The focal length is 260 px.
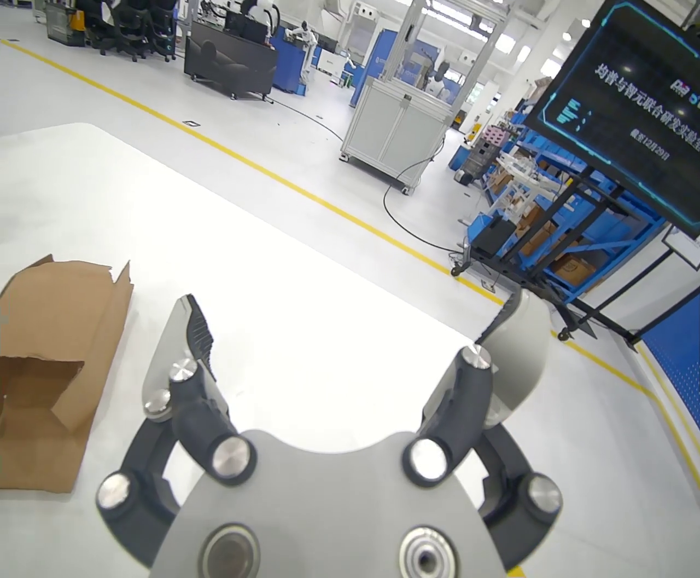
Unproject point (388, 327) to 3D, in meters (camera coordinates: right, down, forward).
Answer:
(0.084, 0.082, 0.453)

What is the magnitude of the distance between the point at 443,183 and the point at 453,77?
1.711m

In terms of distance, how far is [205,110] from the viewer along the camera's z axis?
2.674 m

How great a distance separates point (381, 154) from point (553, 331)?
2.410m

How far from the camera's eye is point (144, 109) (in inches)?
85.94

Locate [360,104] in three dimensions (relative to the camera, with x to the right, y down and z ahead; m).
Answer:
(0.225, -1.872, 2.773)

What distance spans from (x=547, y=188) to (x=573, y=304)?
1259 millimetres

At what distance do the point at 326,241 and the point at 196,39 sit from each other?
3.249m

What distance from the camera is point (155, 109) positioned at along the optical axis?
225.5 centimetres

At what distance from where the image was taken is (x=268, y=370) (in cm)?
33.0

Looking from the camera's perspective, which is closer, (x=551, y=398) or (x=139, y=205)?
(x=139, y=205)

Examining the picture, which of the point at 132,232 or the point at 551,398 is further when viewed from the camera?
the point at 551,398

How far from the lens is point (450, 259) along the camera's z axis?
2.249 metres

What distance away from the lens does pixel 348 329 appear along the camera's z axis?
0.421 meters

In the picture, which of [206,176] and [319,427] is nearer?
[319,427]

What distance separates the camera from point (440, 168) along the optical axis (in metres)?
5.241

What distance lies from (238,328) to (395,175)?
308.4cm

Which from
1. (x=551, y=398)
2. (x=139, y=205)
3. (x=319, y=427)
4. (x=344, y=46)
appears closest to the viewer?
(x=319, y=427)

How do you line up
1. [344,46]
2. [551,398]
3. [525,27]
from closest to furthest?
[551,398] → [525,27] → [344,46]

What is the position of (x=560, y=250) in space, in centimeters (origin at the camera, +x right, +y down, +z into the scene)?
(173.6, -23.0, 197.8)

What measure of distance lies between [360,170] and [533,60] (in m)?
5.047

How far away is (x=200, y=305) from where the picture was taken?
35.9 centimetres

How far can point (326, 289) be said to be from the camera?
464 mm
